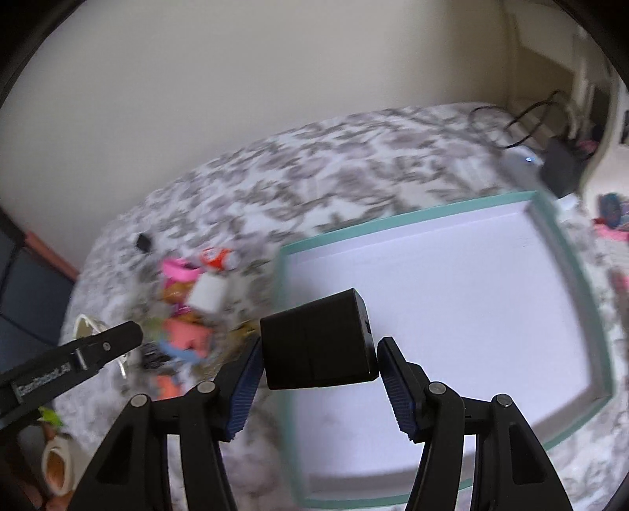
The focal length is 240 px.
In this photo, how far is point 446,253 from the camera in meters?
0.209

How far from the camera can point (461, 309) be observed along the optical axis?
181mm

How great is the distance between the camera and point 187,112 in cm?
38.5

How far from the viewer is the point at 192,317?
9.68 inches

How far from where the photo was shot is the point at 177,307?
0.837 feet

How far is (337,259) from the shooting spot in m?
0.243

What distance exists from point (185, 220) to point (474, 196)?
450mm

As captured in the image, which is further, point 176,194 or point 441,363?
point 176,194

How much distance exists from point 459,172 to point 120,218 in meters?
0.889

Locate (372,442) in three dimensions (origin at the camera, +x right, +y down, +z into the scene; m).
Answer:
(0.042, 0.130, 0.155)

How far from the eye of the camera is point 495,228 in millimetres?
202

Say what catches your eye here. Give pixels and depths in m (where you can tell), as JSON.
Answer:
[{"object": "teal-rimmed white tray", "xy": [472, 282], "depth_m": 0.188}, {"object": "shallow cardboard box", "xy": [565, 251]}, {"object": "matte black plastic block", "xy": [319, 342], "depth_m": 0.104}]

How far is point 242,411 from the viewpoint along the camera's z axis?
0.253 ft

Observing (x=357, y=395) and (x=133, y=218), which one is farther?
(x=133, y=218)

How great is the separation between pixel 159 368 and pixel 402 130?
50.0 cm

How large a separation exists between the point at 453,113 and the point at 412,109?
0.262ft

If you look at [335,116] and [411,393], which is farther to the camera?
[335,116]

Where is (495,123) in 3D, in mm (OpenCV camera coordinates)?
(318, -277, 280)
